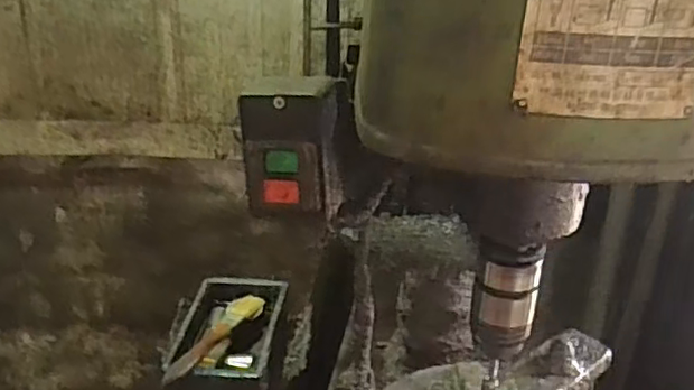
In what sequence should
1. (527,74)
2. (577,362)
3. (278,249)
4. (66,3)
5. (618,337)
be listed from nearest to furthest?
(527,74)
(577,362)
(66,3)
(618,337)
(278,249)

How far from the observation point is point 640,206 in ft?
4.476

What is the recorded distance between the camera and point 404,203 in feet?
2.184

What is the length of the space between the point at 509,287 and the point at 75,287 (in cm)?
133.0

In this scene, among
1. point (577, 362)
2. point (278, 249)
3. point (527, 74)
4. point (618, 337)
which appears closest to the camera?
point (527, 74)

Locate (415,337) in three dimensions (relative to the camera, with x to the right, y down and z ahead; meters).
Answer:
(0.074, 0.154, 0.750)

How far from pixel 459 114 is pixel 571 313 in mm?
1185

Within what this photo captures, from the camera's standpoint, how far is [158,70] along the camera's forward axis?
130.6 centimetres

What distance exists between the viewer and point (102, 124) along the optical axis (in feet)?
4.404

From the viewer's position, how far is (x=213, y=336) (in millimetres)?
710

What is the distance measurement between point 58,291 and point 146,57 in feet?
2.038

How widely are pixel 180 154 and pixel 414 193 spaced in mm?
860

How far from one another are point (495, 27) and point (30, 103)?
3.915 feet

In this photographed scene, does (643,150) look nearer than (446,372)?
Yes

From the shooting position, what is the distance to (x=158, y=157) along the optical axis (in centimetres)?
141.8

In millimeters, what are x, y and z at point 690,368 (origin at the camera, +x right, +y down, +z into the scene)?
(708, 357, 1437)

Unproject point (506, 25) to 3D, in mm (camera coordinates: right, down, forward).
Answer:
(70, -75, 307)

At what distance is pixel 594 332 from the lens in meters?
1.372

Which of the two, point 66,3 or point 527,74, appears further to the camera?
point 66,3

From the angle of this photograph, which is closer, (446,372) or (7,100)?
(446,372)

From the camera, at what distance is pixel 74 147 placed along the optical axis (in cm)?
135.4

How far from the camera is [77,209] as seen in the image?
1460 millimetres

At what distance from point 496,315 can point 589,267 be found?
984 mm
